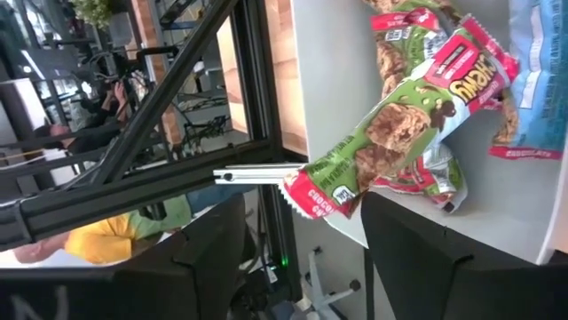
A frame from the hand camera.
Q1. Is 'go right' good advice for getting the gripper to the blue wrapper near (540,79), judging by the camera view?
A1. Yes.

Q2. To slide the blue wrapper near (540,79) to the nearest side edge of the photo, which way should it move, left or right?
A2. Right.

